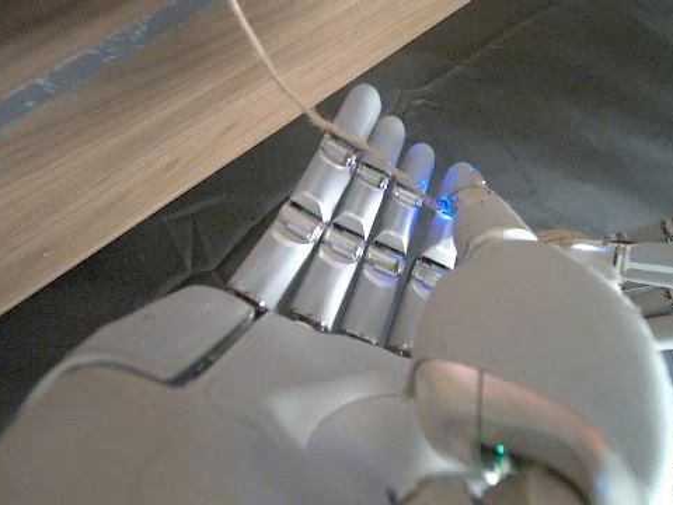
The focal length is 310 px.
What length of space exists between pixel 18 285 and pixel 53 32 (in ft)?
1.11

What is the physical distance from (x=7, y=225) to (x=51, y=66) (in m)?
0.17

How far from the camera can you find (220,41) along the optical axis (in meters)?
0.28

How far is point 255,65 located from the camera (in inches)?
13.22

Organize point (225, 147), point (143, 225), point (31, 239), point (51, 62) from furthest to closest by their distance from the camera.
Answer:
point (143, 225), point (225, 147), point (31, 239), point (51, 62)

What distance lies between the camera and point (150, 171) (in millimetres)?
384

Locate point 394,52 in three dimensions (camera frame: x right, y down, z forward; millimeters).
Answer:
(101, -309, 526)

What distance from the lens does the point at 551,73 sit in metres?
0.55

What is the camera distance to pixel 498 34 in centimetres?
55.1

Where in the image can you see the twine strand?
[288, 87]

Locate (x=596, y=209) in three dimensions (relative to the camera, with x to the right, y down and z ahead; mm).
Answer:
(482, -73, 525)

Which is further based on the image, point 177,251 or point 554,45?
point 554,45

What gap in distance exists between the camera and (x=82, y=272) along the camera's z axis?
0.48m

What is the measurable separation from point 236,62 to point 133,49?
0.10 m

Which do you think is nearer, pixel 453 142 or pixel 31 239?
pixel 31 239

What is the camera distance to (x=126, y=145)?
0.32 meters

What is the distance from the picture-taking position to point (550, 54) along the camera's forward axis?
1.813 feet

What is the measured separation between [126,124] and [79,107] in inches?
1.69
